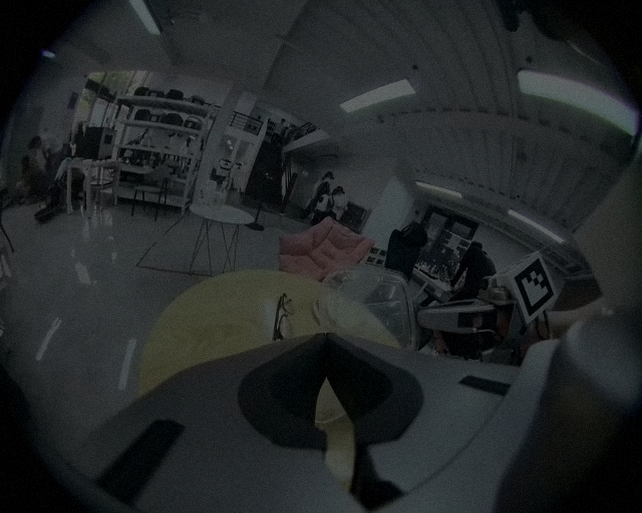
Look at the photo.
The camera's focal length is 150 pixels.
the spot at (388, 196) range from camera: 11.3 ft
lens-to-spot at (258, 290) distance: 1.3 ft
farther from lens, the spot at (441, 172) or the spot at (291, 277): The spot at (441, 172)
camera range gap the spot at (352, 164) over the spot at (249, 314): 12.0 ft
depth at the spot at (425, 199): 13.7 ft
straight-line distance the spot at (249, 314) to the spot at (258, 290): 0.3 ft
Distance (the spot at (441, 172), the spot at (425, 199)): 5.1 ft
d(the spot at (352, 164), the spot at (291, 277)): 14.9 ft
